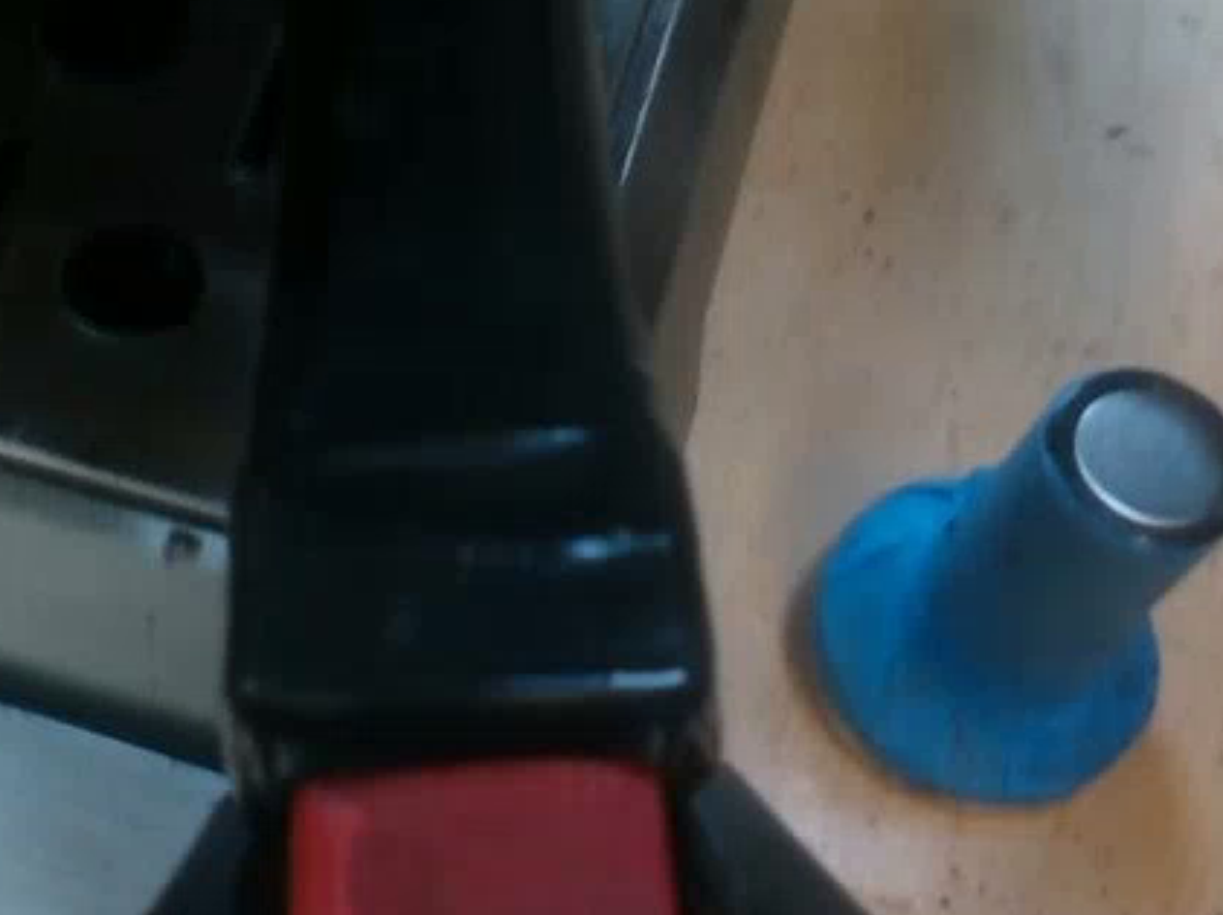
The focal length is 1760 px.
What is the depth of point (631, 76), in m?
0.249
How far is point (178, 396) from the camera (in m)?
0.226
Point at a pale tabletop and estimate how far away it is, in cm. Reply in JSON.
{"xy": [1073, 91], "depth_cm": 31.9}
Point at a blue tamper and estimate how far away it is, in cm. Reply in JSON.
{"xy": [1015, 611], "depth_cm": 23.0}
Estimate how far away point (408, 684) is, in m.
0.091
